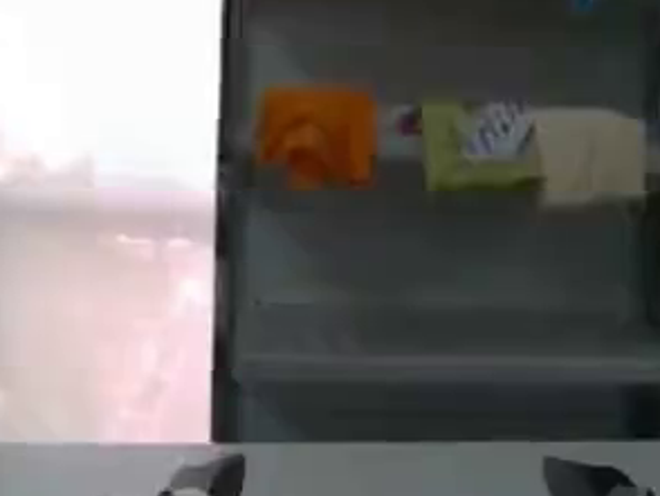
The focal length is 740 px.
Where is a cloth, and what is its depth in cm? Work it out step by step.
Pixel: (317, 122)
Edge pixels: (259, 138), (376, 138)
Apparent size = 376 - 259 = 117 px
Actual size: about 18.0 cm
Depth = focal length * actual size / apparent size = 740 * 18.0 / 117 = 113.8 cm
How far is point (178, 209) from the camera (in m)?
1.681
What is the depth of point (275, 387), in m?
1.539
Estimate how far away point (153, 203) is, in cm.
167.4
